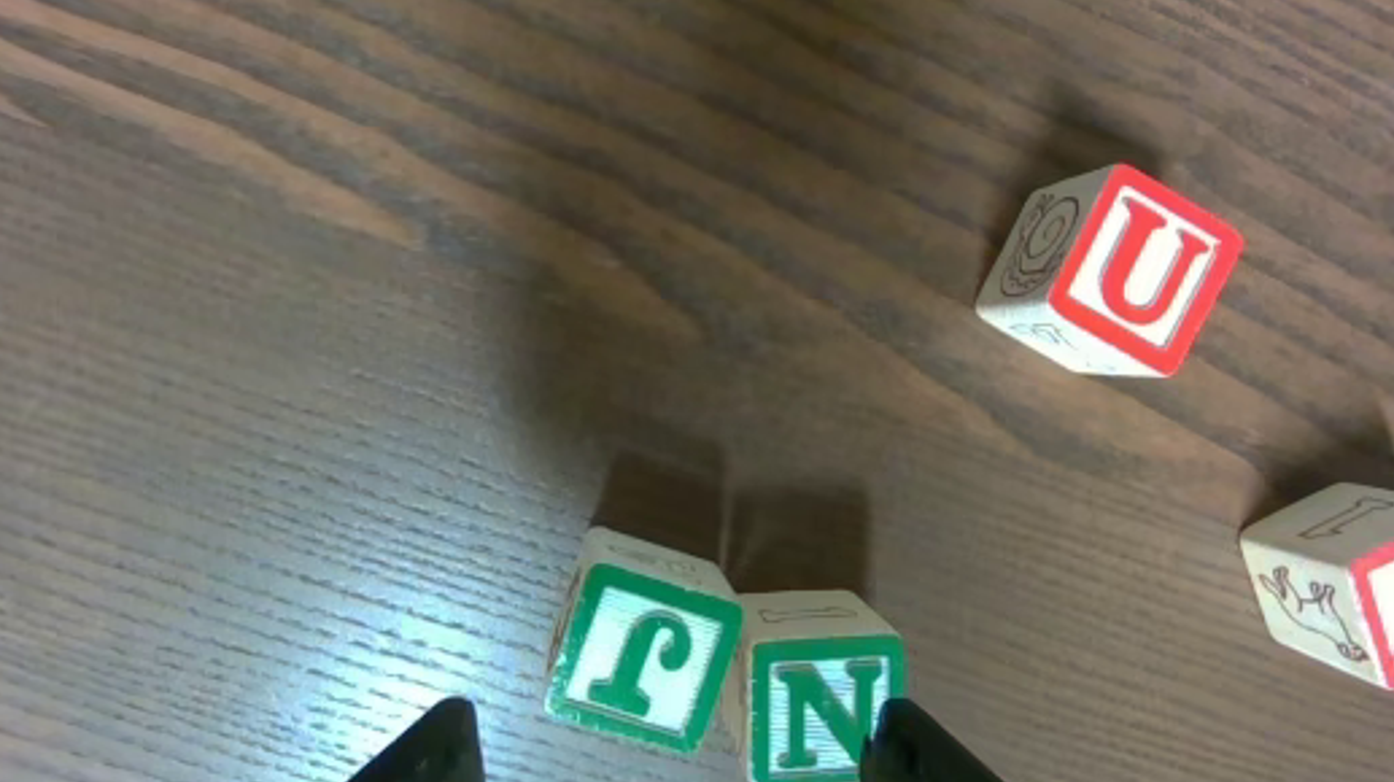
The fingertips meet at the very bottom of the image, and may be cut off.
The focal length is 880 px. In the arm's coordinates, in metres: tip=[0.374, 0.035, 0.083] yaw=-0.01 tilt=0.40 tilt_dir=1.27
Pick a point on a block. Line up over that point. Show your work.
Block: pixel (1106, 279)
Where the gripper would land: (618, 605)
Error right in the image: about 0.089 m
Error up in the image: about 0.060 m
Image right, in the arm's axes = (cos(yaw), sin(yaw)) = (cos(-0.01), sin(-0.01)) = (1.000, -0.010)
Image up, in the arm's axes = (-sin(yaw), cos(yaw)) = (0.010, 1.000)
Move = error right * image right + error up * image up = 0.089 * (1.000, -0.010) + 0.060 * (0.010, 1.000) = (0.090, 0.059) m
Goal = tip + move = (0.374, 0.035) + (0.090, 0.059) = (0.464, 0.094) m
Length of the move = sqrt(0.090^2 + 0.059^2) = 0.108 m
Lined up to begin with (within 0.02 m)? 0.108 >= 0.02, so no
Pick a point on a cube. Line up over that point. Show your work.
Cube: pixel (645, 637)
Where the gripper would land: (618, 605)
Error right in the image: about 0.005 m
Error up in the image: about -0.006 m
Image right, in the arm's axes = (cos(yaw), sin(yaw)) = (cos(-0.01), sin(-0.01)) = (1.000, -0.010)
Image up, in the arm's axes = (-sin(yaw), cos(yaw)) = (0.010, 1.000)
Move = error right * image right + error up * image up = 0.005 * (1.000, -0.010) + (-0.006) * (0.010, 1.000) = (0.005, -0.006) m
Goal = tip + move = (0.374, 0.035) + (0.005, -0.006) = (0.379, 0.029) m
Length of the move = sqrt(0.005^2 + (-0.006)^2) = 0.008 m
Lined up to begin with (within 0.02 m)? 0.008 < 0.02, so yes
